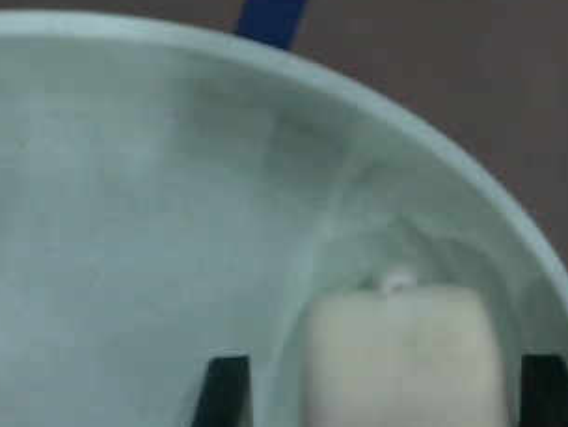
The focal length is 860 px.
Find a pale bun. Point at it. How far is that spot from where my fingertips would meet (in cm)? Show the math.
Where the fingertips would meet: at (384, 405), depth ≈ 16.0 cm
Pale bun: at (405, 373), depth ≈ 14.2 cm
Ahead = object depth - fingertip depth = 14.2 - 16.0 = -1.8 cm
Right of the fingertips ≈ 0.2 cm
Down from the fingertips ≈ -1.2 cm
Distance = sqrt(ahead^2 + right^2 + down^2) = sqrt((-1.8)^2 + 0.2^2 + (-1.2)^2) = 2.2 cm
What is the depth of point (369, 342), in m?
0.145
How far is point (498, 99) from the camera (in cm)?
15.9
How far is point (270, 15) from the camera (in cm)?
14.5
